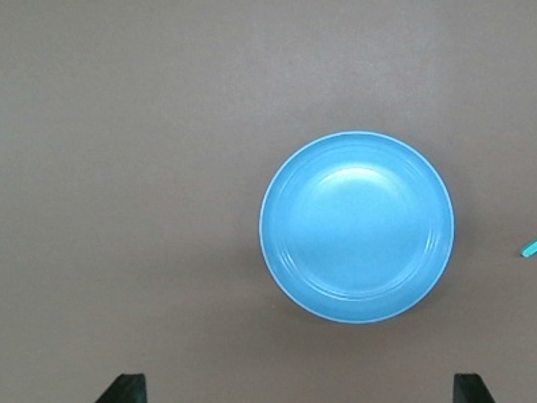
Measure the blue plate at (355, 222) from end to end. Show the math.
Actual size ≈ 19.6 cm
Edges: (259, 227), (453, 227)
Apparent size = 453 - 259 = 194 px
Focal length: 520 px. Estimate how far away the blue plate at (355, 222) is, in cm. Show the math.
Depth = focal length * actual size / apparent size = 520 * 19.6 / 194 = 52.5 cm
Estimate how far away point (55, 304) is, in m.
0.563
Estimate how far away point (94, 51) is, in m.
0.537
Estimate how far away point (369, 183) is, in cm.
54.0
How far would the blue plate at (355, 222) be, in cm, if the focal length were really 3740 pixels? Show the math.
Depth = focal length * actual size / apparent size = 3740 * 19.6 / 194 = 377.9 cm
